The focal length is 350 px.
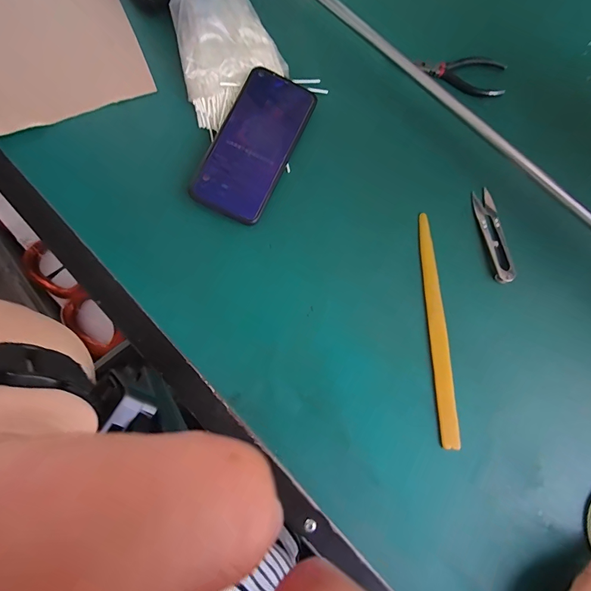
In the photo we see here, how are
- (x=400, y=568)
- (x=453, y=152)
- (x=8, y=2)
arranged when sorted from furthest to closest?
(x=8, y=2) → (x=453, y=152) → (x=400, y=568)

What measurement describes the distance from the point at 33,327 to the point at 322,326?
0.23 m

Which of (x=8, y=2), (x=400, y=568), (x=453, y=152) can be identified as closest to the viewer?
(x=400, y=568)

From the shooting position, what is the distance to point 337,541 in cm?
30.5

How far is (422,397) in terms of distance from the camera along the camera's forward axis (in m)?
0.33

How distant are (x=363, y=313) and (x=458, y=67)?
0.31 metres

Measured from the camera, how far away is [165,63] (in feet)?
1.33

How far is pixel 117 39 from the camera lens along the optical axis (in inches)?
20.53

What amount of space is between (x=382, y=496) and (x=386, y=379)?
10.6 centimetres

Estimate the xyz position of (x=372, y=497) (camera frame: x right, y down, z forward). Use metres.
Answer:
(0.071, 0.186, 0.323)

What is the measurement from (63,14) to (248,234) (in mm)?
416

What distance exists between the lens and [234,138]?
365mm

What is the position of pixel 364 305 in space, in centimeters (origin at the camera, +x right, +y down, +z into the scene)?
(6.8, 1.0, 34.6)

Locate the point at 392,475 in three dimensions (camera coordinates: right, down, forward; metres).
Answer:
(0.090, 0.167, 0.326)

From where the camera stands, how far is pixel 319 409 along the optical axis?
330 mm

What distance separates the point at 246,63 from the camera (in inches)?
15.17

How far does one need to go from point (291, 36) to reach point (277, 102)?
97 mm

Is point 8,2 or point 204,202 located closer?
point 204,202

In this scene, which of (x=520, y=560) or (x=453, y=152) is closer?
(x=520, y=560)

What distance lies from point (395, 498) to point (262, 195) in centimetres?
32.1

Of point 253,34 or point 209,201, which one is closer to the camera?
point 209,201

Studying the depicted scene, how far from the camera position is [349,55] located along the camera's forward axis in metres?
0.40

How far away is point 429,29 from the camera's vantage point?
0.44m
